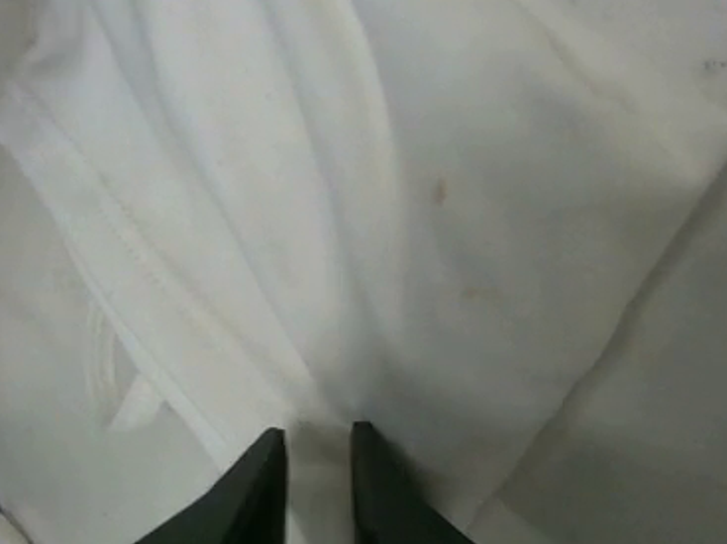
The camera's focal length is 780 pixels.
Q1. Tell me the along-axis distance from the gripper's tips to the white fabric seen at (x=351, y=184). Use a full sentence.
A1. Only counting the approach direction, the white fabric is forward of the fingertip plane by 0.031 m.

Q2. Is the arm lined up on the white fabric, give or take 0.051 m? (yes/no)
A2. Yes

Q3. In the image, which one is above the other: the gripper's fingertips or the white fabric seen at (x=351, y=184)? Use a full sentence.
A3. The white fabric seen at (x=351, y=184) appears above the gripper's fingertips in the image.

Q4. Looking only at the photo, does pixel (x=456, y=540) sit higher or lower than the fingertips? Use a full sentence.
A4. In the photo, pixel (x=456, y=540) appears lower than the fingertips.

